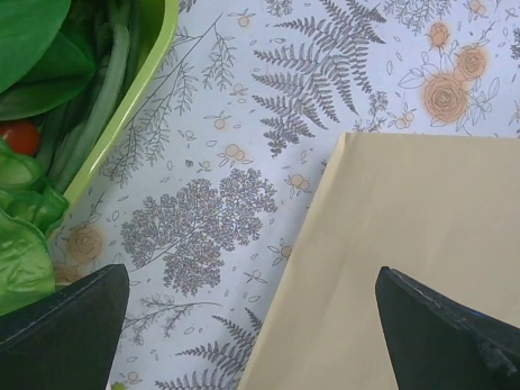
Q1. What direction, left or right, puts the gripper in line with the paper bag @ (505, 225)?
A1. right

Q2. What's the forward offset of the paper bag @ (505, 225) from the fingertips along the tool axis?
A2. 3.7 centimeters

